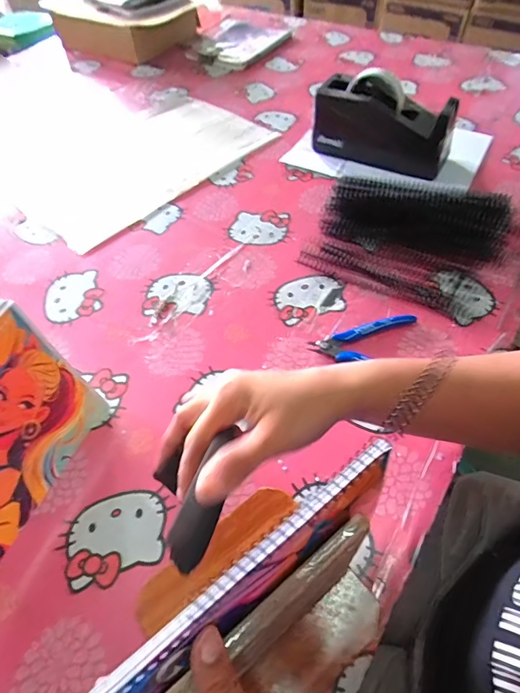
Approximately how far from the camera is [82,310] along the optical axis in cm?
52.3

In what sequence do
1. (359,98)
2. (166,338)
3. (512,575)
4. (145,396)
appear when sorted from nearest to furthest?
(512,575), (145,396), (166,338), (359,98)

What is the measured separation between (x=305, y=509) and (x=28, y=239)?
1.868ft

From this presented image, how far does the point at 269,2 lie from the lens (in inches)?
75.54

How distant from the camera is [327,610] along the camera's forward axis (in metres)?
0.33

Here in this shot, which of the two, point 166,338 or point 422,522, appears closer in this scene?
point 422,522

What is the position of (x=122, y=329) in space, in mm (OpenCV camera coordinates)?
(-160, -19, 504)

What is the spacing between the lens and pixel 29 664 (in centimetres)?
31.9

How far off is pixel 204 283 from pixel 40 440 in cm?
25.6

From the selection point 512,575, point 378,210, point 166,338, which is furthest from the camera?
point 378,210

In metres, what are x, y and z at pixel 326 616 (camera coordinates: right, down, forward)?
(0.050, 0.202, 0.324)

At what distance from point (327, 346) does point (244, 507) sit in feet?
0.62

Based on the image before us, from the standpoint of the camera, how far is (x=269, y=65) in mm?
923

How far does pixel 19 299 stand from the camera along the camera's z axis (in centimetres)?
54.1

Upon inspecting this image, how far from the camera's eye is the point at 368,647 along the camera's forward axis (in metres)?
0.32

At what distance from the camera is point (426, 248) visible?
535 millimetres

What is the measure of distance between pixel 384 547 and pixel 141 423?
248mm

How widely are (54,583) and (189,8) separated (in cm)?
118.4

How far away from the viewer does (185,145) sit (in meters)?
0.92

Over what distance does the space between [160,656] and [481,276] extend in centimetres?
50.4

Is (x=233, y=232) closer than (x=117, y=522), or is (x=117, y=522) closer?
(x=117, y=522)

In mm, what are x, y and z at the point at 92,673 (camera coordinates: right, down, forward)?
(-120, 235, 311)

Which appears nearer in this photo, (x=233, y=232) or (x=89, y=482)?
(x=89, y=482)
